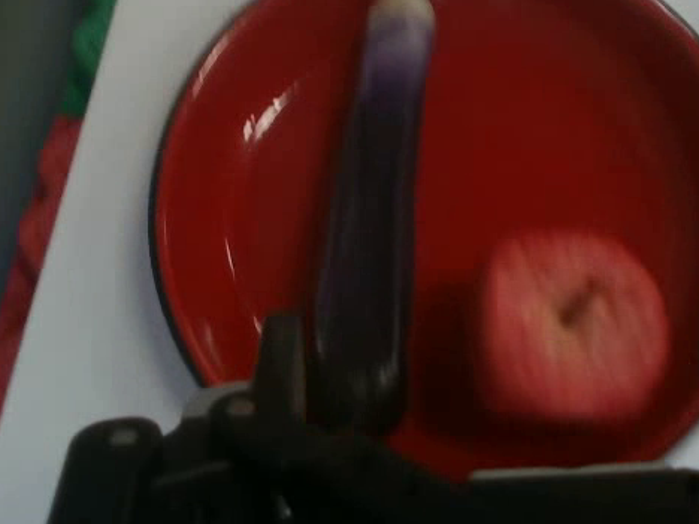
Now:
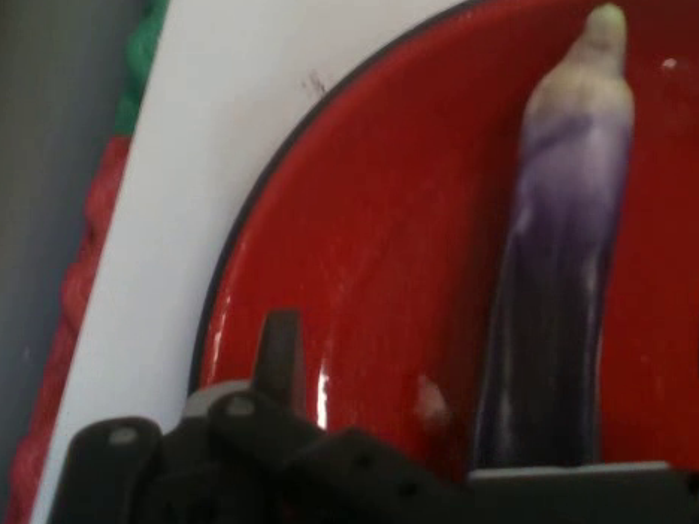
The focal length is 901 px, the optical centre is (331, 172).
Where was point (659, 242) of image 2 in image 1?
[453, 107]
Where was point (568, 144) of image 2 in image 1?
[392, 38]
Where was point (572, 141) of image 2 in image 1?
[395, 36]
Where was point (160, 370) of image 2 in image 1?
[114, 203]
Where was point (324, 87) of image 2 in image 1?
[231, 14]
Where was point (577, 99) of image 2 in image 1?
[397, 9]
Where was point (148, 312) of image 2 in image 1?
[105, 165]
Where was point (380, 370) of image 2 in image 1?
[270, 194]
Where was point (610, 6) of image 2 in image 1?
out of view
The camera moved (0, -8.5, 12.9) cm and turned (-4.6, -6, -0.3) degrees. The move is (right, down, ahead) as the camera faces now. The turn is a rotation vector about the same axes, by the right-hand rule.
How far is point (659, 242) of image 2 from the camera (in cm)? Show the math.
Same point in image 1: (453, 107)
Lens distortion: small
Without the rotation = (453, 107) rotated by (4.6, 6, 0.3) degrees = (553, 32)
Shift in y = 32 - 242 = -210 px
Pixels from centre = 32 - 172 = -140 px
Depth = (focal length * move down - pixels from centre * move ahead) / shift = (901 * (-8.5) - (-140) * 12.9) / (-210) = (-7658.5 - (-1806)) / (-210) = -5852.5 / (-210) = 27.9 cm
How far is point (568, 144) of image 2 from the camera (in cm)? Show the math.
Same point in image 1: (392, 38)
Lens distortion: small
Without the rotation = (392, 38) rotated by (4.6, 6, 0.3) degrees = (490, -39)
Shift in y = -39 - 144 = -183 px
Pixels from centre = -39 - 172 = -211 px
Depth = (focal length * move down - pixels from centre * move ahead) / shift = (901 * (-8.5) - (-211) * 12.9) / (-183) = (-7658.5 - (-2721.9)) / (-183) = -4936.6 / (-183) = 27.0 cm
